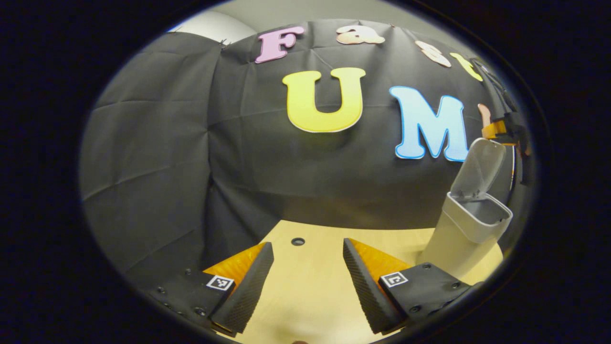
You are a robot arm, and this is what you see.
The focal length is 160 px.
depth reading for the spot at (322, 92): 22.7 inches
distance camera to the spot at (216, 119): 27.3 inches
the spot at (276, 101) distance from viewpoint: 24.5 inches
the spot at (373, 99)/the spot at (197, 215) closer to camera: the spot at (373, 99)
